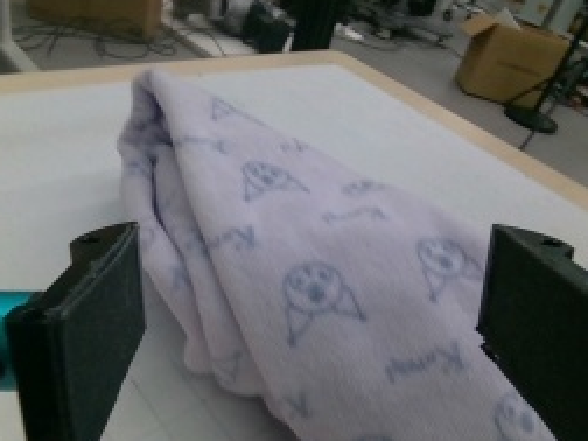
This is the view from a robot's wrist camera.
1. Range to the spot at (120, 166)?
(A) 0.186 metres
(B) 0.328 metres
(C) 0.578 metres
(B)
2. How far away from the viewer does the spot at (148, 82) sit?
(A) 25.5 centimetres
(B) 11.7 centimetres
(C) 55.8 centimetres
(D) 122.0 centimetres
(A)
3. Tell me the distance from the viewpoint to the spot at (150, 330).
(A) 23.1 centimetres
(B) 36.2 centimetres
(A)
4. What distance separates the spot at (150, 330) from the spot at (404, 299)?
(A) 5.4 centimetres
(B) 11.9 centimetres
(B)
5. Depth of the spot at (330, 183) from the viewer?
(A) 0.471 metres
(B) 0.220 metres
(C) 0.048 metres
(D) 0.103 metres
(B)
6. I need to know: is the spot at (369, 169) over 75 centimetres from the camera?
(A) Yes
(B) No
(B)
